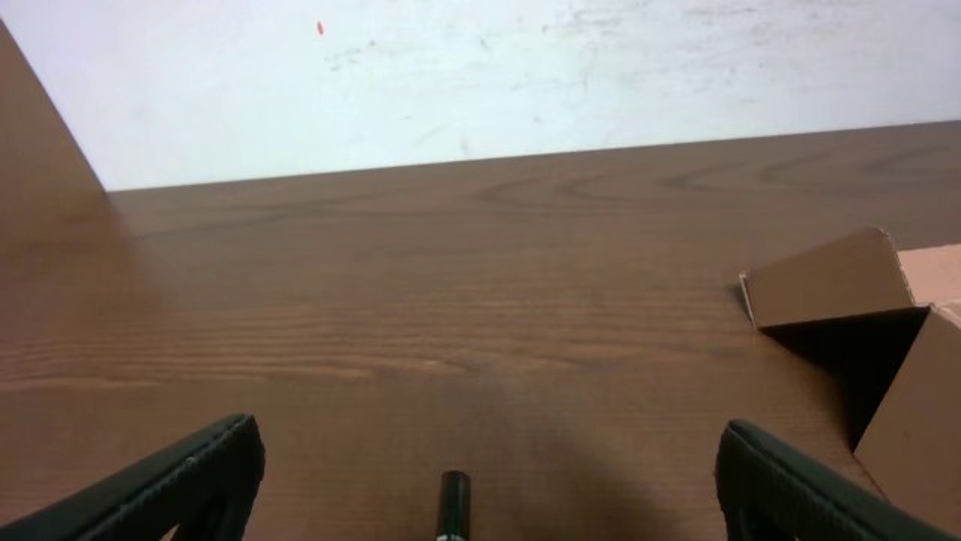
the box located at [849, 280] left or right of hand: right
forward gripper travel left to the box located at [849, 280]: 13.6 centimetres
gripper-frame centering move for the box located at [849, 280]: 17.5 centimetres right, then 3.4 centimetres down
